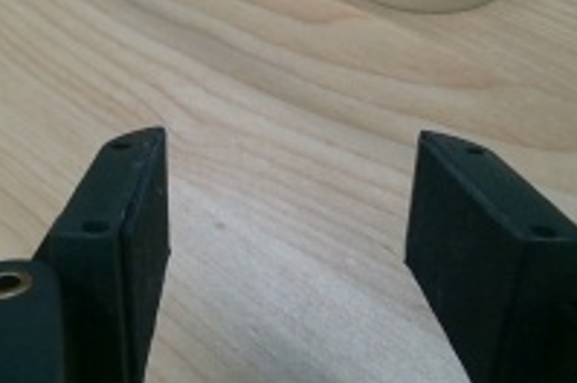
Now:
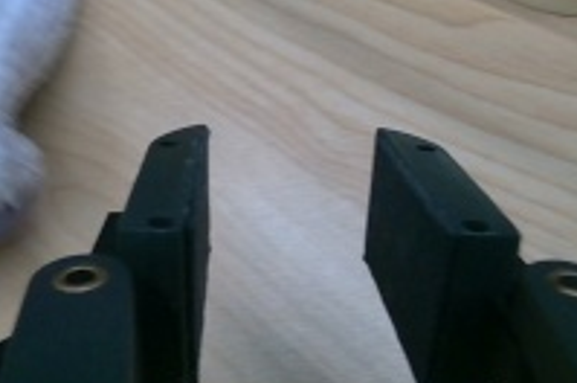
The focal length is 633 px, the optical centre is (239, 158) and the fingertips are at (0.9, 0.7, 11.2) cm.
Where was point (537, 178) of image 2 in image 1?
[372, 160]
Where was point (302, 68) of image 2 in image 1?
[165, 65]
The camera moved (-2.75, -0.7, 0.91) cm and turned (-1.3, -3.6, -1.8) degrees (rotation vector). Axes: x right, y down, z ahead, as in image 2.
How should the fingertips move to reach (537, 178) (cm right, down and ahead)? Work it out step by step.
Same point in image 1: (372, 160)
Lens distortion: small
Without the rotation = (372, 160) rotated by (1.3, 3.6, 1.8) degrees = (414, 150)
Disparity in x = 414 - 537 = -123 px
Pixels from centre = 414 - 239 = 175 px
Depth = (focal length * move right - pixels from centre * move ahead) / disparity = (633 * (-2.75) - 175 * 0.91) / (-123) = (-1740.75 - 159.25) / (-123) = -1900 / (-123) = 15.4 cm
Right of the camera = (x - centre x) * depth / focal length = (537 - 239) * 15.4 / 633 = 7.2 cm
Down from the camera = (y - centre y) * depth / focal length = (178 - 158) * 15.4 / 633 = 0.5 cm
Offset = (right, down, depth) - fingertips = (7.2, 0.5, 15.4) - (0.9, 0.7, 11.2) = (6.3, -0.2, 4.2) cm
Would closing now pinch that exact spot? no
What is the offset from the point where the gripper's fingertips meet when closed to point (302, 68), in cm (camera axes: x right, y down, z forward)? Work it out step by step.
Same point in image 1: (165, 65)
Lens distortion: small
Without the rotation = (165, 65) rotated by (1.3, 3.6, 1.8) degrees = (208, 49)
Disparity in x = 208 - 302 = -94 px
Pixels from centre = 208 - 239 = -31 px
Depth = (focal length * move right - pixels from centre * move ahead) / disparity = (633 * (-2.75) - (-31) * 0.91) / (-94) = (-1740.75 - (-28.21)) / (-94) = -1712.54 / (-94) = 18.2 cm
Right of the camera = (x - centre x) * depth / focal length = (302 - 239) * 18.2 / 633 = 1.8 cm
Down from the camera = (y - centre y) * depth / focal length = (68 - 158) * 18.2 / 633 = -2.6 cm
Offset = (right, down, depth) - fingertips = (1.8, -2.6, 18.2) - (0.9, 0.7, 11.2) = (0.9, -3.3, 7.0) cm
Would closing now pinch that exact spot? no
